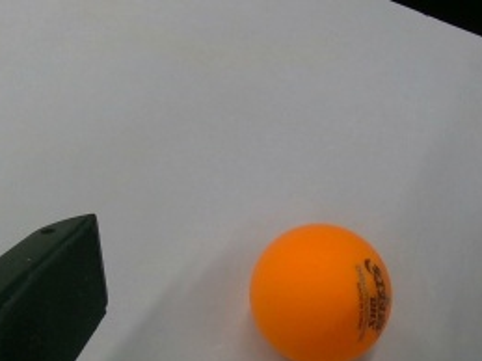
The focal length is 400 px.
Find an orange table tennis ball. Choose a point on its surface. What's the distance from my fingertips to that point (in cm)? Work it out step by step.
Where the fingertips would meet: pixel (295, 246), depth ≈ 11.2 cm
Orange table tennis ball: pixel (321, 283), depth ≈ 10.1 cm
Ahead = object depth - fingertip depth = 10.1 - 11.2 = -1.1 cm
Right of the fingertips ≈ 0.5 cm
Down from the fingertips ≈ 0.9 cm
Straight-line distance = sqrt(ahead^2 + right^2 + down^2) = sqrt((-1.1)^2 + 0.5^2 + 0.9^2) = 1.5 cm
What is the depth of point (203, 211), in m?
0.152
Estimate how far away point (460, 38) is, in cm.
25.7
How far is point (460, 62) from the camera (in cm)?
24.0
